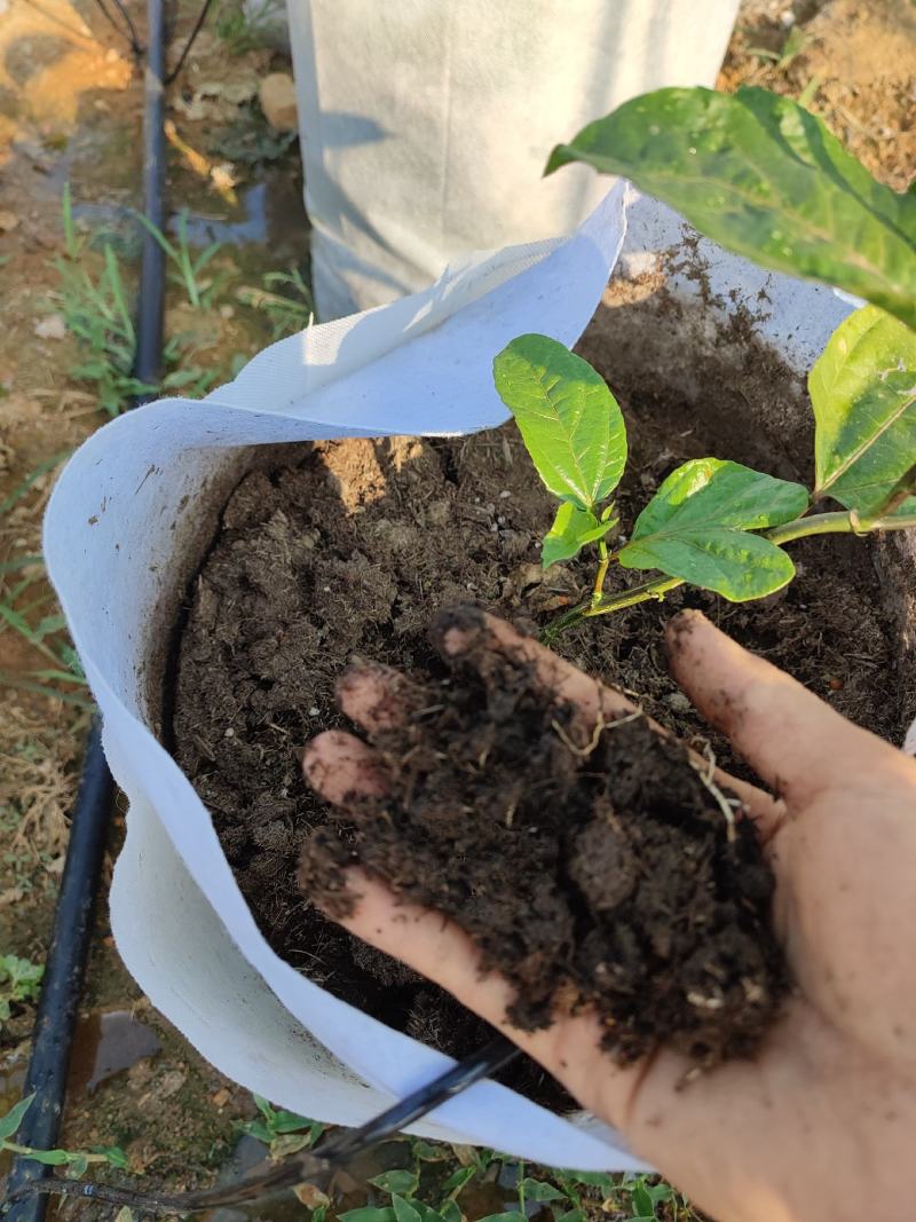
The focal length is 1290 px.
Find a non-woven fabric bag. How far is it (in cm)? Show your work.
Location: (132, 617)
Opposite edges: (250, 1087), (330, 324)
Size in the image = √((330 − 250)² + (1087 − 324)²) = 767 px
True size ≈ 25.5 cm
Depth = focal length × true size ÷ size in the image = 1290 × 25.5 ÷ 767 = 42.9 cm
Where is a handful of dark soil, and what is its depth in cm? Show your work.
Location: (568, 858)
Opposite edges: (378, 733), (776, 1004)
Size in the image = √((776 − 378)² + (1004 − 733)²) = 482 px
True size ≈ 14.1 cm
Depth = focal length × true size ÷ size in the image = 1290 × 14.1 ÷ 482 = 37.7 cm
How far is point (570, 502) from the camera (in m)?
0.411
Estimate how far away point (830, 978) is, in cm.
36.0
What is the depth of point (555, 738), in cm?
37.6
